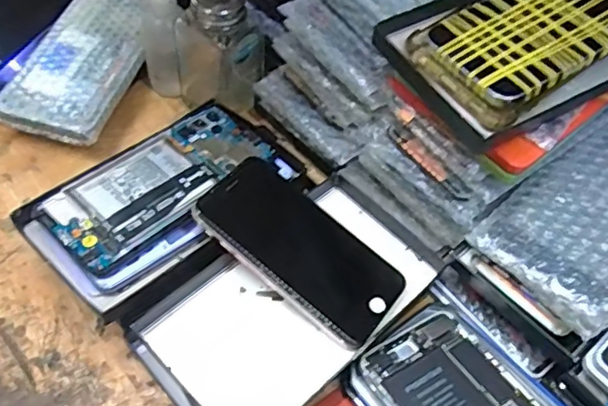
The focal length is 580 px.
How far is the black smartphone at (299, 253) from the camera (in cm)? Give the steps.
Edge pixels: (217, 183), (383, 320)
True span parallel to the image plane ≈ 14.0 cm
Apparent span = √((383 − 217)² + (320 − 183)²) = 215 px
Distance from the camera = focal length × true span ÷ apparent span = 580 × 14.0 ÷ 215 = 37.8 cm
